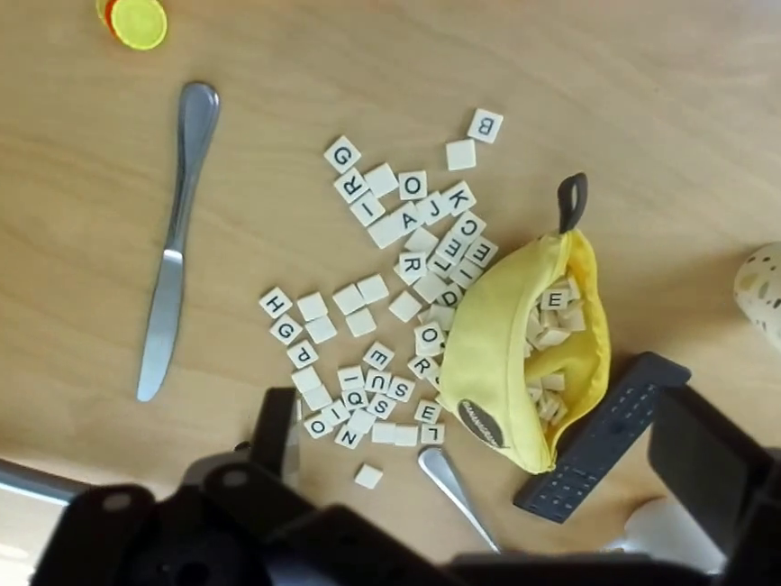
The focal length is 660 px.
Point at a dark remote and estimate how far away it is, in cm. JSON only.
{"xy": [599, 442], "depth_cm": 52.0}
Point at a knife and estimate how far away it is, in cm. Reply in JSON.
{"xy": [175, 243], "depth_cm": 47.5}
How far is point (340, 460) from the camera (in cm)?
55.8
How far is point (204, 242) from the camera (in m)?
0.479
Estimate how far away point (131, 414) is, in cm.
54.3
